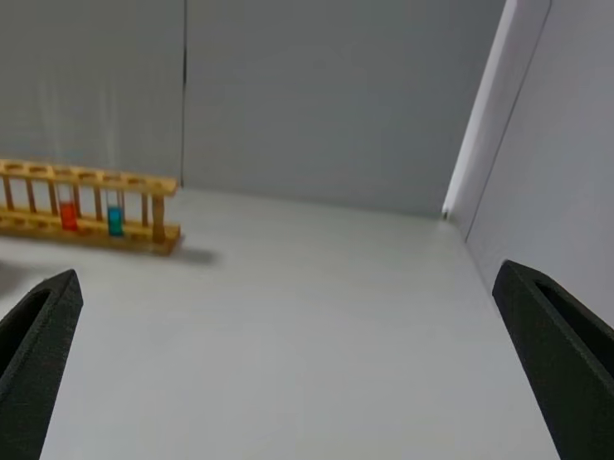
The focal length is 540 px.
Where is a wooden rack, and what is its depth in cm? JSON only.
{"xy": [152, 237], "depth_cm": 66.6}
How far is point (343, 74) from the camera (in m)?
0.722
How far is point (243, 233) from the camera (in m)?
0.729
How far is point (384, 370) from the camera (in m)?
0.517
